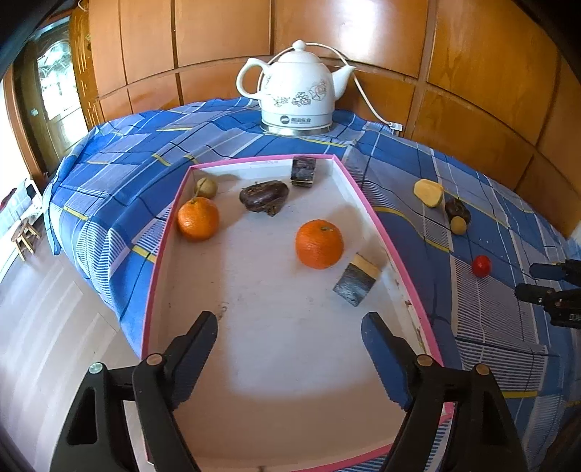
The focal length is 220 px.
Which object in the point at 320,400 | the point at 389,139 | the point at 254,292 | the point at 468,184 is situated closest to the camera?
the point at 320,400

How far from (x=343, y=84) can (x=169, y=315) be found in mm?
464

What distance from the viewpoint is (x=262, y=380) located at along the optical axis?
129 millimetres

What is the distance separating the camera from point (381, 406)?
0.115 metres

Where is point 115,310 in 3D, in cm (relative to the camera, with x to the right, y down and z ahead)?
(-17.5, 5.8, 17.0)

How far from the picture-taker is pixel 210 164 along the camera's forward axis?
0.818 feet

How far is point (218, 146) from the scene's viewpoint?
332 mm

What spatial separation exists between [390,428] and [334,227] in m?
0.157

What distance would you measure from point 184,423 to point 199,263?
13.3 centimetres

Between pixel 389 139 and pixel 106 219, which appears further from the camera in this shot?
pixel 389 139

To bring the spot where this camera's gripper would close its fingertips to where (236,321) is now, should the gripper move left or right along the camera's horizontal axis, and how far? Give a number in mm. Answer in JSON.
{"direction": "left", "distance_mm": 38}

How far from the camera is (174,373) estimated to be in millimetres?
63

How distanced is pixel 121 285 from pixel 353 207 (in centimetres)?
25.7

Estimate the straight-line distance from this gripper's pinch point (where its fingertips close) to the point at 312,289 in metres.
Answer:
0.048

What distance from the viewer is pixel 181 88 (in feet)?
1.869

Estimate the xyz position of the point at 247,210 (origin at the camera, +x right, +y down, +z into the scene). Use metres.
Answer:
(-0.044, -0.045, 0.231)

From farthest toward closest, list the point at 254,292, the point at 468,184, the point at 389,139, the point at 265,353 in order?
the point at 389,139, the point at 468,184, the point at 254,292, the point at 265,353

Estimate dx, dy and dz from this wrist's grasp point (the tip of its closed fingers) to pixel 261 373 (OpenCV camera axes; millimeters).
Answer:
(-18, 45, 2)

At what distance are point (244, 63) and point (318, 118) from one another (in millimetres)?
360

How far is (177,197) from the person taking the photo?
0.204 metres

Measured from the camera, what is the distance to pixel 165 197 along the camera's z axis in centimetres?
24.4

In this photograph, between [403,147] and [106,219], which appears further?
[403,147]

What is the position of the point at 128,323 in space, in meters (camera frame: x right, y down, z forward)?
(-0.153, 0.067, 0.165)

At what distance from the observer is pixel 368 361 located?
13.7 cm

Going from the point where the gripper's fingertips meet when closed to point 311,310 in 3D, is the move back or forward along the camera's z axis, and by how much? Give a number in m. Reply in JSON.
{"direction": "forward", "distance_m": 0.032}

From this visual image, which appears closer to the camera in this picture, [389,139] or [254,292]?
[254,292]

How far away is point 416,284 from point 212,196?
0.756 ft
